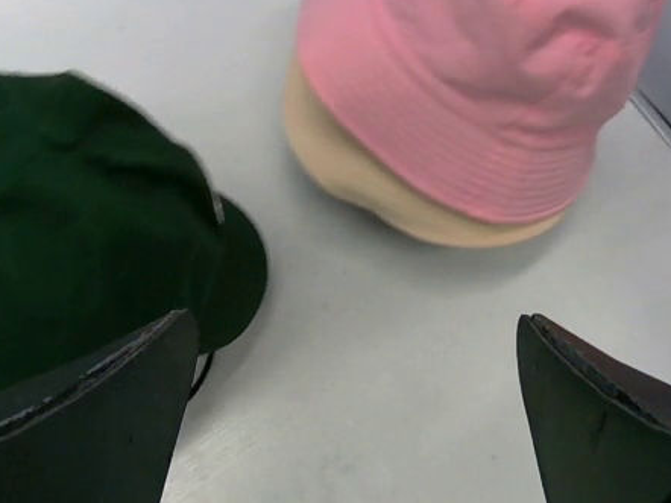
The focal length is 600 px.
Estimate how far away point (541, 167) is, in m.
0.404
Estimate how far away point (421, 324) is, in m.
0.515
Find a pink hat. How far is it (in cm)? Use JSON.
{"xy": [478, 23], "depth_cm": 32.5}
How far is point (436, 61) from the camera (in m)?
0.349
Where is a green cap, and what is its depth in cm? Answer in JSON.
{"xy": [56, 224], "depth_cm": 24.0}
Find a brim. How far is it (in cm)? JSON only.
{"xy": [236, 300], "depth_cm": 40.6}
